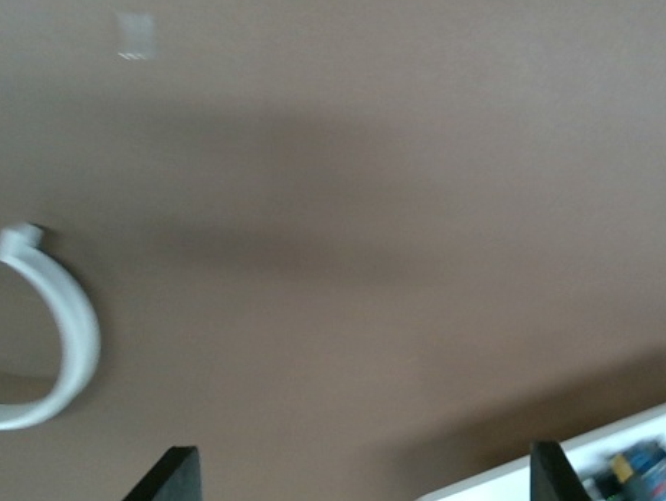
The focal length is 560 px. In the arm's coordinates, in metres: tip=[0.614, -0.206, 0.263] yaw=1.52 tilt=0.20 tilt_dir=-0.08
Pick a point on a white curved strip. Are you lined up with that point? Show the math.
White curved strip: at (80, 337)
Going straight down, the gripper lands at: (391, 225)
Gap right in the picture ≈ -0.243 m
Gap up in the picture ≈ -0.079 m
Picture right, in the arm's axes = (cos(yaw), sin(yaw)) = (cos(1.52), sin(1.52)) = (0.051, 0.999)
Picture up, in the arm's axes = (-sin(yaw), cos(yaw)) = (-0.999, 0.051)
Move = gap right · picture right + gap up · picture up = -0.243 · (0.051, 0.999) + (-0.079) · (-0.999, 0.051) = (0.067, -0.247) m
Goal = tip + move = (0.614, -0.206) + (0.067, -0.247) = (0.681, -0.453) m
Distance to move = √(0.067² + (-0.247)²) = 0.256 m
Lined up (within 0.02 m)? 0.256 ≥ 0.02, so no
